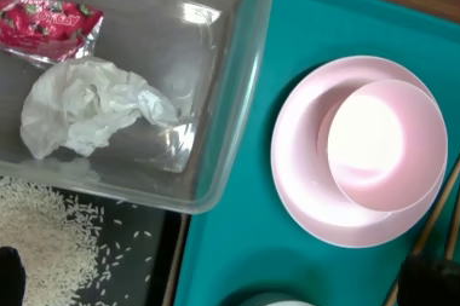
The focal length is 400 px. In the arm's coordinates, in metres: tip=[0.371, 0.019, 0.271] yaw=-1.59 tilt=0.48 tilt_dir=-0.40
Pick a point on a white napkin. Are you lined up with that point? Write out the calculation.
White napkin: pixel (88, 98)
Spot straight below the gripper: (155, 161)
Error right in the picture ~ -0.055 m
Error up in the picture ~ 0.054 m
Picture right, in the arm's axes = (cos(yaw), sin(yaw)) = (cos(-1.59), sin(-1.59)) = (-0.019, -1.000)
Picture up, in the arm's axes = (-sin(yaw), cos(yaw)) = (1.000, -0.019)
Move = error right * picture right + error up * picture up = -0.055 * (-0.019, -1.000) + 0.054 * (1.000, -0.019) = (0.055, 0.054) m
Goal = tip + move = (0.371, 0.019) + (0.055, 0.054) = (0.426, 0.073) m
Distance to move = sqrt(0.055**2 + 0.054**2) = 0.077 m
Lined up (within 0.02 m)? 0.077 >= 0.02, so no
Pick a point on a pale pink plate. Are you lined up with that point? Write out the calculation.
Pale pink plate: pixel (334, 219)
Spot straight below the gripper: (155, 161)
Error right in the picture ~ 0.174 m
Error up in the picture ~ -0.058 m
Picture right, in the arm's axes = (cos(yaw), sin(yaw)) = (cos(-1.59), sin(-1.59)) = (-0.019, -1.000)
Picture up, in the arm's axes = (-sin(yaw), cos(yaw)) = (1.000, -0.019)
Move = error right * picture right + error up * picture up = 0.174 * (-0.019, -1.000) + (-0.058) * (1.000, -0.019) = (-0.061, -0.173) m
Goal = tip + move = (0.371, 0.019) + (-0.061, -0.173) = (0.310, -0.154) m
Distance to move = sqrt((-0.061)**2 + (-0.173)**2) = 0.183 m
Lined up (within 0.02 m)? 0.183 >= 0.02, so no
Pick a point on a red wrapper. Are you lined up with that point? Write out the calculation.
Red wrapper: pixel (44, 30)
Spot straight below the gripper: (155, 161)
Error right in the picture ~ -0.093 m
Error up in the picture ~ 0.110 m
Picture right, in the arm's axes = (cos(yaw), sin(yaw)) = (cos(-1.59), sin(-1.59)) = (-0.019, -1.000)
Picture up, in the arm's axes = (-sin(yaw), cos(yaw)) = (1.000, -0.019)
Move = error right * picture right + error up * picture up = -0.093 * (-0.019, -1.000) + 0.110 * (1.000, -0.019) = (0.112, 0.091) m
Goal = tip + move = (0.371, 0.019) + (0.112, 0.091) = (0.483, 0.110) m
Distance to move = sqrt(0.112**2 + 0.091**2) = 0.144 m
Lined up (within 0.02 m)? 0.144 >= 0.02, so no
